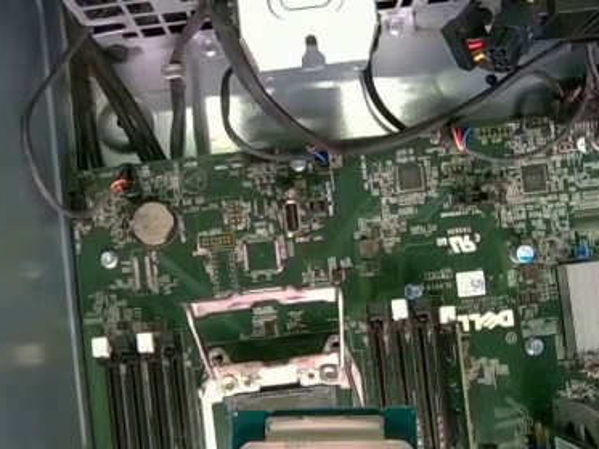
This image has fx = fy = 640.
> how far apart the broad green motherboard at <419, 239> and the point at <381, 15>
1. 24.5 cm
2. 11.3 cm
3. 5.2 cm
2. 11.3 cm
> how far apart the point at <503, 316> and the point at <440, 122>
1. 5.8 cm
2. 9.5 cm
2. 9.5 cm
> how far apart the point at <137, 363> and the point at <376, 348>
1. 11.2 cm
2. 2.3 cm
3. 24.6 cm
4. 5.1 cm
1. 11.2 cm
> how far apart the point at <497, 183> and the point at <477, 117>
1. 6.2 cm
2. 3.7 cm
2. 3.7 cm
